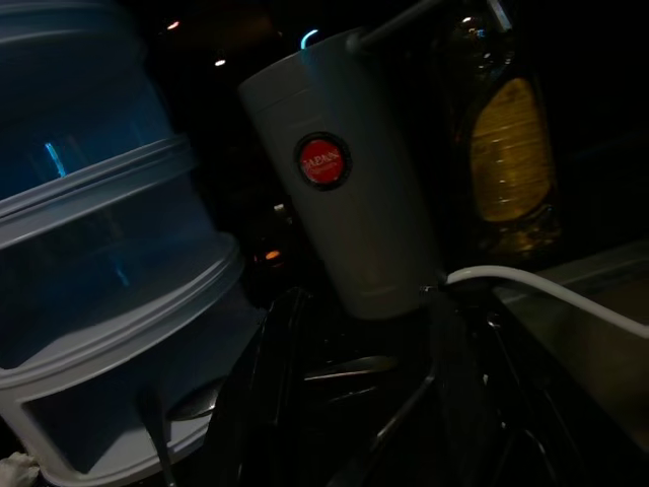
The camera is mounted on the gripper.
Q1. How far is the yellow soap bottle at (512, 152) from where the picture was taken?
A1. Around 398 millimetres.

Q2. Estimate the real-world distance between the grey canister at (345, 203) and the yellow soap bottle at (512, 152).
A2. Around 179 millimetres.

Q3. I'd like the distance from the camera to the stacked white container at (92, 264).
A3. Around 416 millimetres.

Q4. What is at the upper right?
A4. It is a clear bottle holding yellowish liquid, with a yellow label.

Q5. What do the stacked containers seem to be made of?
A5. White and clear plastic

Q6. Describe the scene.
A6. This is a dark, tilted view of a cluttered surface. White containers with see-through fronts are stacked on the left, a grey cup-like container with a red round badge stands in the middle, and a bottle of yellowish liquid is on the right. Black gripper parts and some spoon-like utensils are in the foreground, with a white cable to the right.

